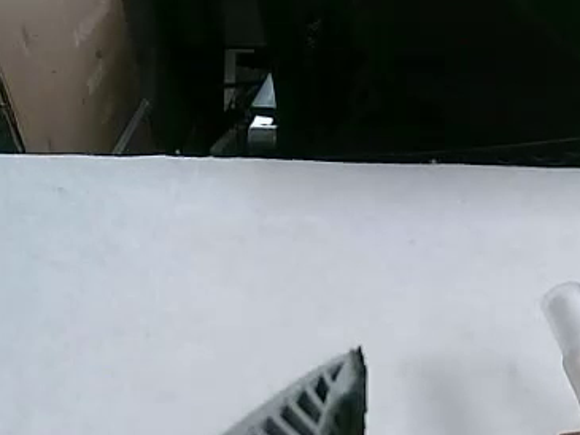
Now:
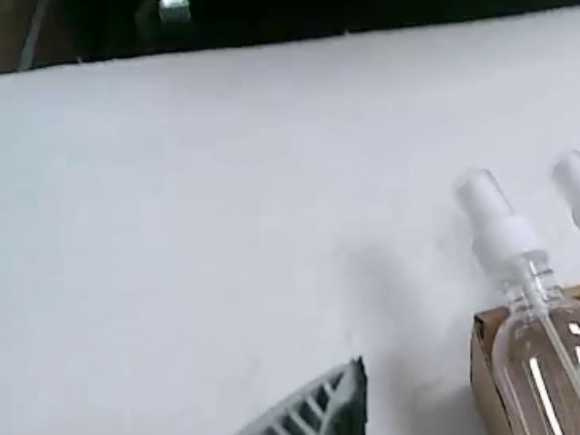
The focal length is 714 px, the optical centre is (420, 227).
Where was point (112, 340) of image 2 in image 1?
[161, 420]
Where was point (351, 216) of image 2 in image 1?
[422, 331]
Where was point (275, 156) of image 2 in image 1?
[352, 263]
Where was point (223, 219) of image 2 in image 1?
[292, 316]
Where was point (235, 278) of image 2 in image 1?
[297, 376]
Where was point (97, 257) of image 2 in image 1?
[161, 335]
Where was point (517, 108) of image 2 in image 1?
out of view
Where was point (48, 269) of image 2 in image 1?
[111, 339]
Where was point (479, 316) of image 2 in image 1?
out of view
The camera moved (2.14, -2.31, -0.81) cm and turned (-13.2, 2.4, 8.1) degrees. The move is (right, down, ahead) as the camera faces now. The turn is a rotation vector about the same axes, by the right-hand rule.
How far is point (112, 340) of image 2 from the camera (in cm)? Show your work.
Match in image 1: (161, 420)
Lens distortion: small
Corrected for the turn = (161, 420) rotated by (13.2, -2.4, -8.1) degrees = (156, 288)
Disparity in y = 288 − 340 = -52 px
Pixels from centre = 288 − 227 = 61 px
Depth = (focal length × move down − pixels from centre × move ahead) / disparity = (714 × (-2.31) − 61 × (-0.81)) / (-52) = (-1649.34 − (-49.41)) / (-52) = -1599.93 / (-52) = 30.8 cm
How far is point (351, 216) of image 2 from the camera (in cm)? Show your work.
Match in image 1: (422, 331)
Lens distortion: small
Corrected for the turn = (422, 331) rotated by (13.2, -2.4, -8.1) degrees = (395, 167)
Disparity in y = 167 − 216 = -49 px
Pixels from centre = 167 − 227 = -60 px
Depth = (focal length × move down − pixels from centre × move ahead) / disparity = (714 × (-2.31) − (-60) × (-0.81)) / (-49) = (-1649.34 − 48.6) / (-49) = -1697.94 / (-49) = 34.7 cm
